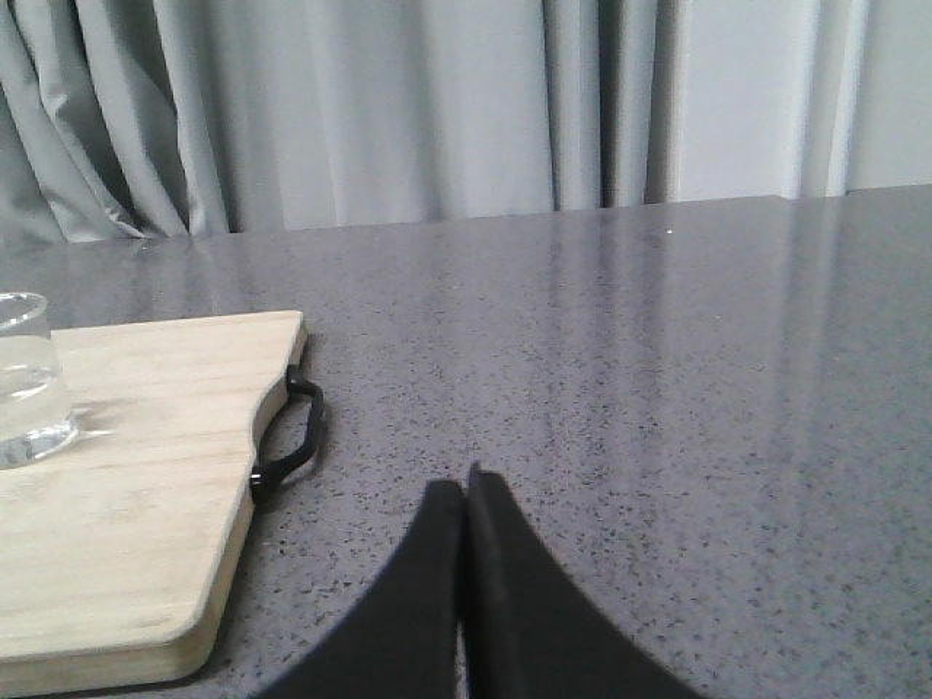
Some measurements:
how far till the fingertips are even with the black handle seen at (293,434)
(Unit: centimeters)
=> About 20.5 cm.
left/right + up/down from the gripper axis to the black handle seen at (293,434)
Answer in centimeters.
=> You'd move 8.3 cm left and 9.4 cm down.
